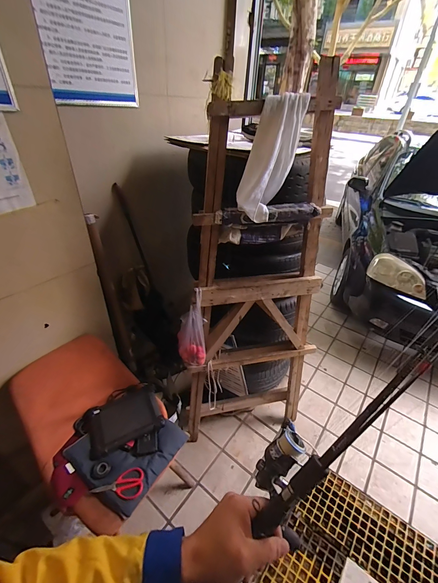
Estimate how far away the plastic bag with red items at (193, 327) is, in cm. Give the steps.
Opposite edges: (195, 288), (200, 366)
Real size ≈ 35.2 cm
Size in pixels = √((200 − 195)² + (366 − 288)²) = 78 px
Focal length ≈ 270 px
Depth = focal length × real size ÷ size in pixels = 270 × 35.2 ÷ 78 = 121.8 cm
